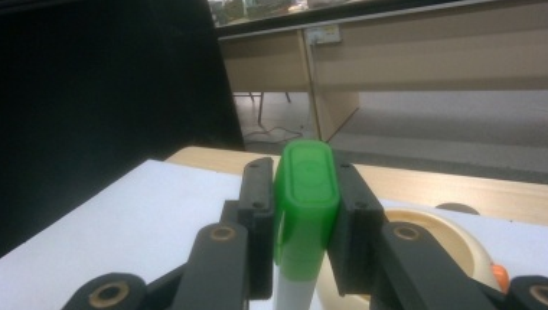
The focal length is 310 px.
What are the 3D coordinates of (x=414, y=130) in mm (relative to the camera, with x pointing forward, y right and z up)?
(1776, 789, 137)

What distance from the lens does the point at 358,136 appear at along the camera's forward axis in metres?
1.849

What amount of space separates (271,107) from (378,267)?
2461 millimetres

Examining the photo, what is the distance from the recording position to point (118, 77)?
1062 mm

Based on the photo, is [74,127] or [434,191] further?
[74,127]

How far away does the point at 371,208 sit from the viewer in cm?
7.5

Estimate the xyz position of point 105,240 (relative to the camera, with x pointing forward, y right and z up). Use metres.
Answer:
(0.425, -0.233, -0.118)

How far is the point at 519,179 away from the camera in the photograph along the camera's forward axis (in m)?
1.282

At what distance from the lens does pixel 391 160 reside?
1.576m

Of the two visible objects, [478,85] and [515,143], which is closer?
[478,85]

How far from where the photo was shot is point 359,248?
7.7 cm

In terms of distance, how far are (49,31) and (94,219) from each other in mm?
743

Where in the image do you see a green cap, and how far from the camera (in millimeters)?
(306, 198), 82 millimeters

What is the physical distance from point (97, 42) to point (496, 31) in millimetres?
1418

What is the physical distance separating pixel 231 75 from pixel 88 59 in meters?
1.018

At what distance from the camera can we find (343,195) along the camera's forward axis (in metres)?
0.081

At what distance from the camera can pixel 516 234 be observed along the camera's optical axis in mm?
296

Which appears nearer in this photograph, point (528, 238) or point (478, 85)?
point (528, 238)
